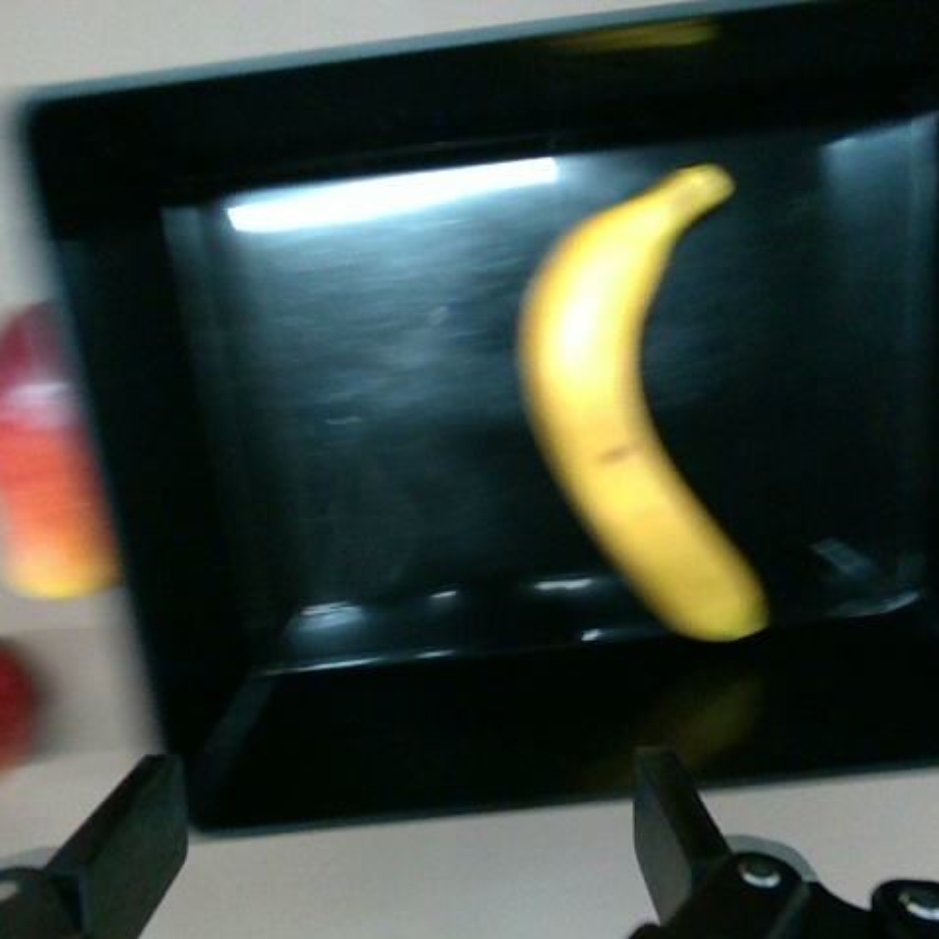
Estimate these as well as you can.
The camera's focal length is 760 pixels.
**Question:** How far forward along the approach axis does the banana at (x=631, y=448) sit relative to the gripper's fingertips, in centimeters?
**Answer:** around 13.0 centimeters

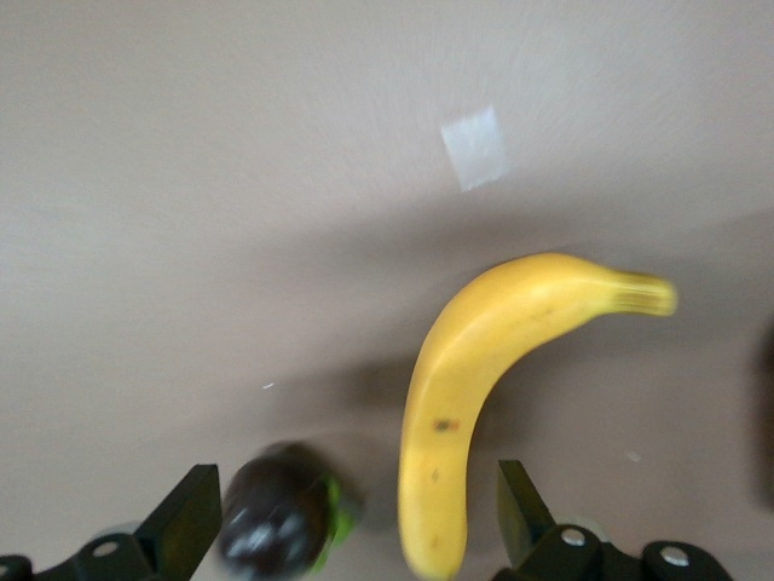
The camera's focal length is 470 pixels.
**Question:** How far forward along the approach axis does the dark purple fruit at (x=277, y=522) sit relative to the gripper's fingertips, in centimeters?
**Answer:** around 5.3 centimeters

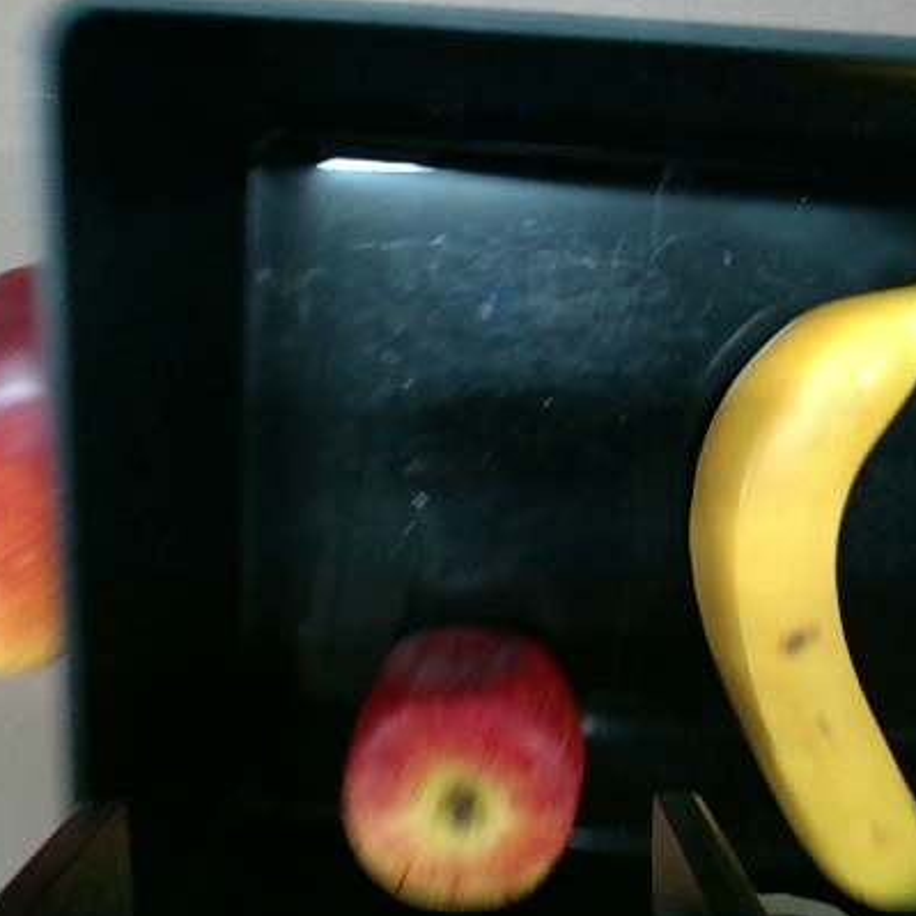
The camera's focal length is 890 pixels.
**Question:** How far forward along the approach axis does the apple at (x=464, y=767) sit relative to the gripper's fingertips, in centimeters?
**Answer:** around 5.8 centimeters

